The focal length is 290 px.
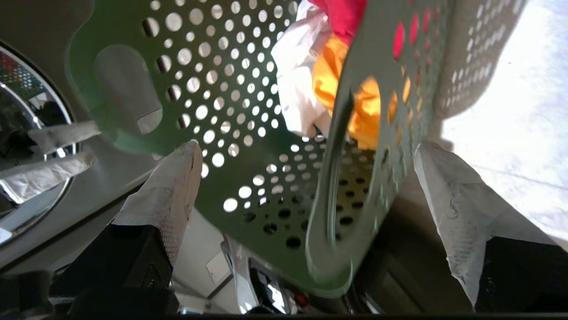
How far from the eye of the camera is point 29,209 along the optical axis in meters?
0.73

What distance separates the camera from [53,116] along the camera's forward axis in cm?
69.1

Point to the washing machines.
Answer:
(31, 146)
